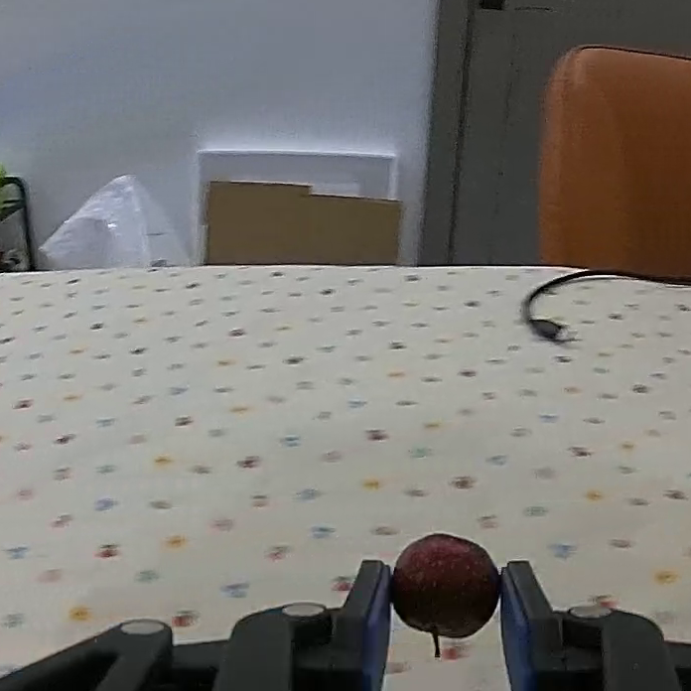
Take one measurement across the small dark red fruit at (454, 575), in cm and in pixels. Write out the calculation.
Physical span ≈ 2.1 cm
Edges: (407, 623), (482, 548)
Span in pixels = √((482 - 407)² + (623 - 548)²) = 106 px
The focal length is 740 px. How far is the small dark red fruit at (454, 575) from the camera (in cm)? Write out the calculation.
Depth = focal length × physical span / span in pixels = 740 × 2.1 / 106 = 14.7 cm
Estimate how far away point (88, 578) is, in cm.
23.4
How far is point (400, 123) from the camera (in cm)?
154.7
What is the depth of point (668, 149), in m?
0.60
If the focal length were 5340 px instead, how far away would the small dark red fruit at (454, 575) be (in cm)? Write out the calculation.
Depth = focal length × physical span / span in pixels = 5340 × 2.1 / 106 = 105.8 cm
